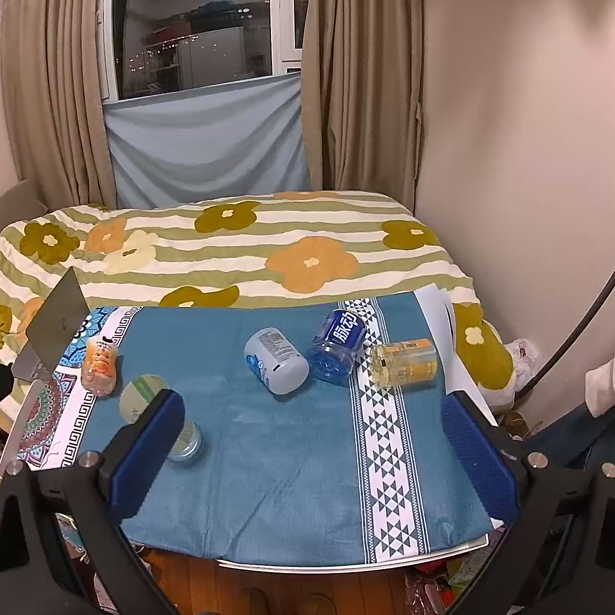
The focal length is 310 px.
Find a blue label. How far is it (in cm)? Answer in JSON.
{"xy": [346, 329], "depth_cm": 41.7}
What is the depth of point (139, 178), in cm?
144.7
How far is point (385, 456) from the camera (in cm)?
33.6
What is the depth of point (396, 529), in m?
0.263
